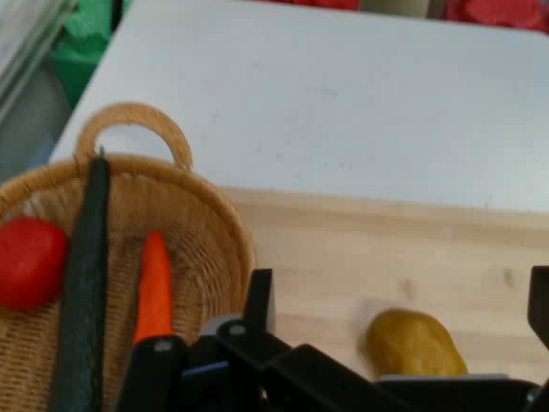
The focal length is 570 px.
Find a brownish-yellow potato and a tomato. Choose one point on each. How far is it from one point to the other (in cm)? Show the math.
Brownish-yellow potato: pixel (408, 342), depth: about 45.4 cm
Tomato: pixel (27, 247), depth: about 47.0 cm
Offset across the image: about 31.5 cm
Depth offset = 47.0 - 45.4 = 1.6 cm
Distance = sqrt(offset across the image^2 + depth offset^2) = sqrt(31.5^2 + 1.6^2) = 31.5 cm
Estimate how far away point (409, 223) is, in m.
0.58
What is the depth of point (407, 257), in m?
0.56
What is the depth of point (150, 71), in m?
0.71
